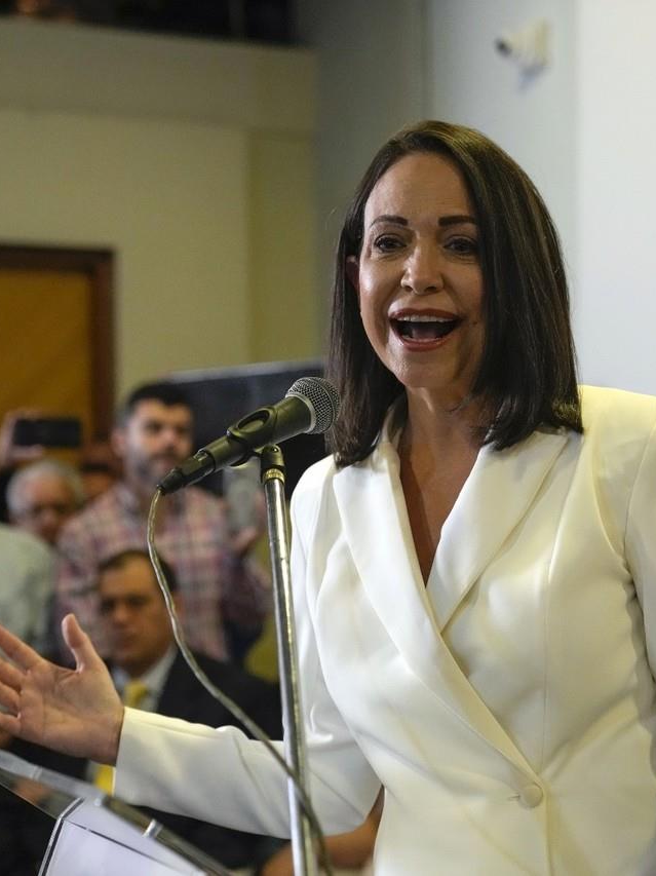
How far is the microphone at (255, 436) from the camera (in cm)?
140.2
